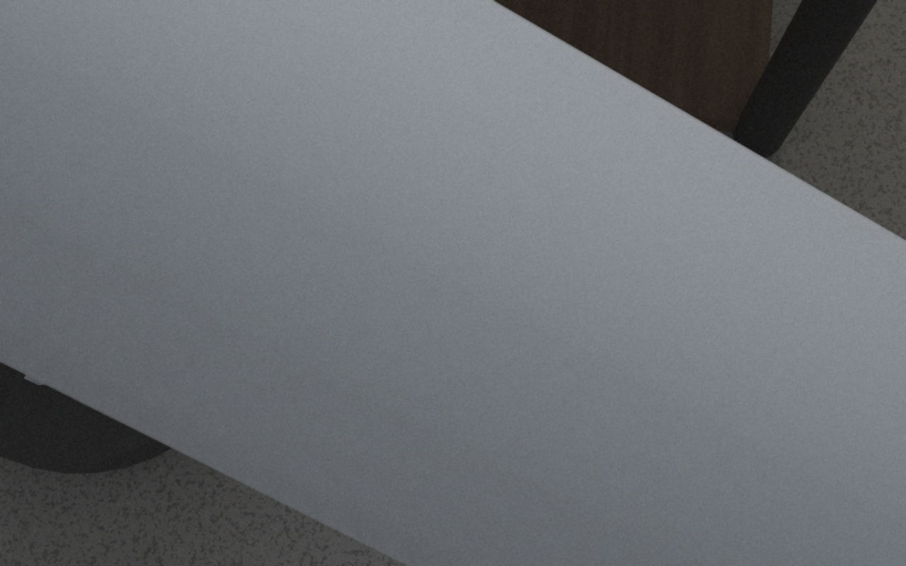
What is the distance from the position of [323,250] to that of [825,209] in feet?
0.251

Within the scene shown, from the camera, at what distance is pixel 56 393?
451 mm

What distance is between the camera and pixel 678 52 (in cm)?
50.7

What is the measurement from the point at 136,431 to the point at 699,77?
26.0cm

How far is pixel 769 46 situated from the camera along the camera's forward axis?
1.663 ft

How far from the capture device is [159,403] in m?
0.161

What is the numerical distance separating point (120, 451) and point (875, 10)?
0.354 metres

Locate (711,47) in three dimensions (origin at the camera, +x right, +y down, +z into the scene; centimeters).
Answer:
(10.5, -9.6, 50.7)

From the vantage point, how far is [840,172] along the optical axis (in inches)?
19.91

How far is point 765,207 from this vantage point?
168 millimetres

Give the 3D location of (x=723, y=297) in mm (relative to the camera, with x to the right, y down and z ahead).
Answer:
(34, 2, 158)

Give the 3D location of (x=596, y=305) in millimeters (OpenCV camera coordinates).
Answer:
(18, 3, 153)

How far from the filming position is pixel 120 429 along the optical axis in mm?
447

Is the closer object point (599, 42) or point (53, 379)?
point (53, 379)

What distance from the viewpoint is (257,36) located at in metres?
0.148

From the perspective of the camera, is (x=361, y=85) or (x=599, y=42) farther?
(x=599, y=42)

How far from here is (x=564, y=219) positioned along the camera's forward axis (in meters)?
0.154

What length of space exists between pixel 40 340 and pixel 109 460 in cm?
31.0

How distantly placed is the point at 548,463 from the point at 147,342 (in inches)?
2.05

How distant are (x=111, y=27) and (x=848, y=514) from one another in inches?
4.27
